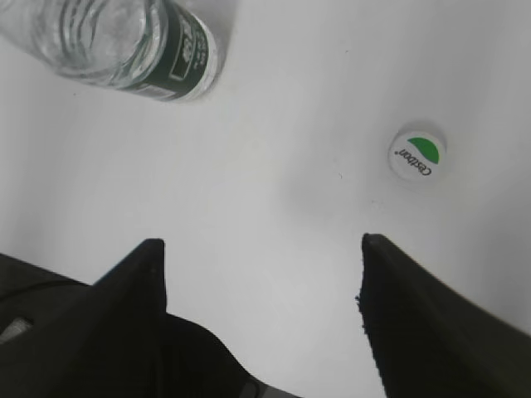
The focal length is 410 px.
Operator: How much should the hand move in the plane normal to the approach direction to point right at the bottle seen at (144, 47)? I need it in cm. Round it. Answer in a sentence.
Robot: The sideways and vertical offset from the gripper's axis to the bottle seen at (144, 47) is 5 cm to the left and 5 cm up.
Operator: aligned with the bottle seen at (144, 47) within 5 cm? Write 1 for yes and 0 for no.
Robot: 0
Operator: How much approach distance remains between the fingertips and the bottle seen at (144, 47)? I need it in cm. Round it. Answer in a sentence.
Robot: In the gripper's forward direction, the gap from the tips to the bottle seen at (144, 47) measures 10 cm.
